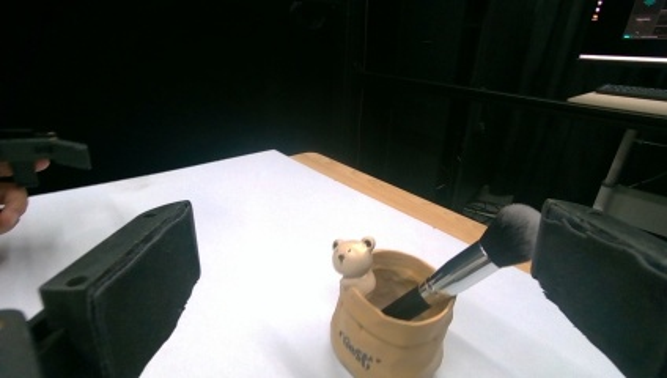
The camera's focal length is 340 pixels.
<question>Estimate the camera's range to the point at (548, 277). Give it in cm. No need to be exact. Spell it out.</question>
<answer>Eight centimetres</answer>
<question>Please tell me the depth of the point at (150, 177) as seen from the camera. Give it in cm. No need to be exact. Spell it out.</question>
<answer>Fifty-six centimetres</answer>
<question>Which has the larger depth value, the point at (565, 226) or the point at (505, 150)?</question>
<answer>The point at (505, 150)</answer>
<question>What's the distance to the point at (486, 18) from the camera position, in cm? No need to be exact. Spell it out.</question>
<answer>One hundred thirty-seven centimetres</answer>
<question>distance the point at (474, 257) and the point at (150, 177)
Give it in cm. No need to be exact. Spell it out.</question>
<answer>Fifty-three centimetres</answer>
<question>How far away does the point at (337, 145) sit from the point where this was shot, in cm? No need to be exact. Spell it out.</question>
<answer>One hundred sixty-eight centimetres</answer>
<question>How far into the scene is the point at (474, 257), counting from the camera, in cm? No need to be exact. Spell it out.</question>
<answer>Twenty-one centimetres</answer>
